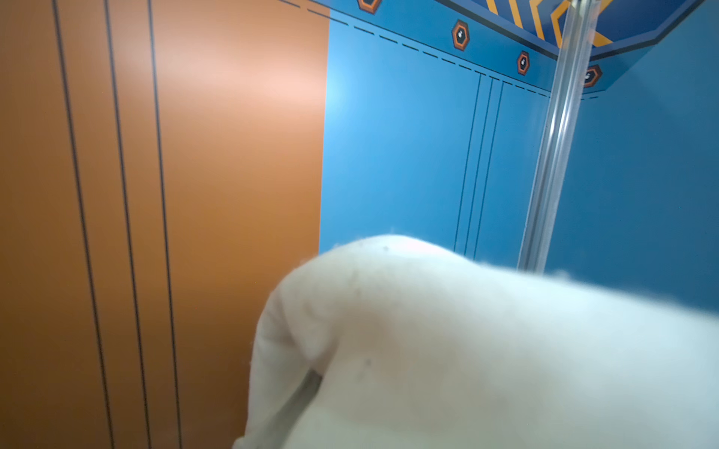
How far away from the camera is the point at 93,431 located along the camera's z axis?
0.32 m

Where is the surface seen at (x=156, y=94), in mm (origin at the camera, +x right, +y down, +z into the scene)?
(-219, -132, 282)

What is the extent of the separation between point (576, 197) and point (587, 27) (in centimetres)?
35.3

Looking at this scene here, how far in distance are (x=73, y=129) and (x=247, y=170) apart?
0.17 metres

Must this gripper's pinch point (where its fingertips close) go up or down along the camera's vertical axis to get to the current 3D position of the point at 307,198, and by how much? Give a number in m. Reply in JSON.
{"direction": "up", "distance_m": 0.082}

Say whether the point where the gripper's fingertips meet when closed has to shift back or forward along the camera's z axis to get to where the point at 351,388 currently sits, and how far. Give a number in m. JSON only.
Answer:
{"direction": "back", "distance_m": 0.023}

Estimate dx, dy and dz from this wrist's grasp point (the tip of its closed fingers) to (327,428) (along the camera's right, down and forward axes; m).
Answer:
(-0.005, -0.004, -0.034)

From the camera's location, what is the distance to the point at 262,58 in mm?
321

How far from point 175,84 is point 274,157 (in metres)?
0.13

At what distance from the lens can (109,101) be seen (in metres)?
0.27

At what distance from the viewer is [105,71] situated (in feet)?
0.85

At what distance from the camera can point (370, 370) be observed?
7.3cm

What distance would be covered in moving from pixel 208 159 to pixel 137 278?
0.16 m

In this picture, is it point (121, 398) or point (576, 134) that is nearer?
point (121, 398)

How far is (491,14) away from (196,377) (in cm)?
76.7

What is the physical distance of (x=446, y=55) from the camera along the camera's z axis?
44.9 centimetres

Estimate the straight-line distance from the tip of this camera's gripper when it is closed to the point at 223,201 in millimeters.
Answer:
302

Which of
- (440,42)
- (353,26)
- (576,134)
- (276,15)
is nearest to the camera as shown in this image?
(276,15)

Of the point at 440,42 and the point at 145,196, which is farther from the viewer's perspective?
the point at 440,42

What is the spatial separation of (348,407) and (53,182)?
1.219 ft

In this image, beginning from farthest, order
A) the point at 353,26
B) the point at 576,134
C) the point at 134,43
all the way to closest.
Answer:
the point at 576,134 > the point at 353,26 > the point at 134,43

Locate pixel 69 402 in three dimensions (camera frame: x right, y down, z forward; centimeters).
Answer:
(-33.8, 20.4, 30.0)

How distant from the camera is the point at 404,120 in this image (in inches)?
17.17

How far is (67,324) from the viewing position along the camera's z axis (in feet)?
0.94

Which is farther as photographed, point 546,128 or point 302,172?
point 546,128

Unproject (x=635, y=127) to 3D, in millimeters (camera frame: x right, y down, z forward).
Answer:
(578, -177, 510)

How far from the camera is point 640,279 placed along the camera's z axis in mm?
508
